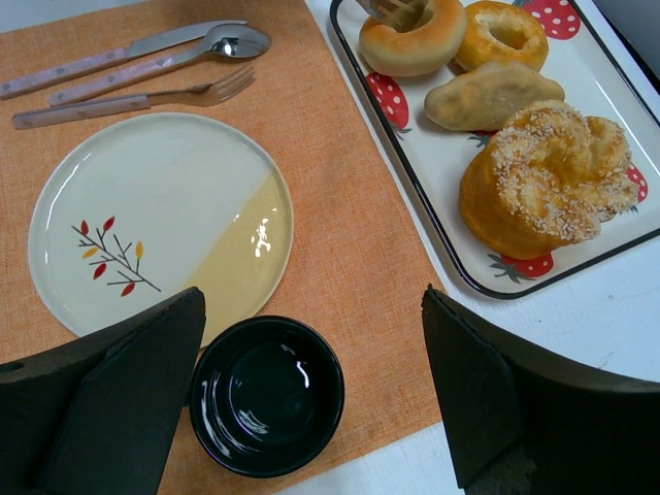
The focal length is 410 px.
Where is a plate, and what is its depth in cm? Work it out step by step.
Pixel: (168, 203)
Opposite edges: (33, 216), (292, 237)
Apparent span = √((292 − 33)² + (237 − 216)²) = 260 px
Physical span ≈ 20.8 cm
Depth = focal length × physical span ÷ apparent span = 410 × 20.8 ÷ 260 = 32.8 cm
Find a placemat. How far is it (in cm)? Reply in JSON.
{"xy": [361, 270], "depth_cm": 33.4}
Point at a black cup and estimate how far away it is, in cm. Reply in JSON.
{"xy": [266, 389], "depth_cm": 29.8}
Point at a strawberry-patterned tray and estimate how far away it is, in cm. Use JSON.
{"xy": [434, 155], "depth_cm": 38.4}
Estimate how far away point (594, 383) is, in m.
0.07
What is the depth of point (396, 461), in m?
0.30
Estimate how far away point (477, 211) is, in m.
0.34
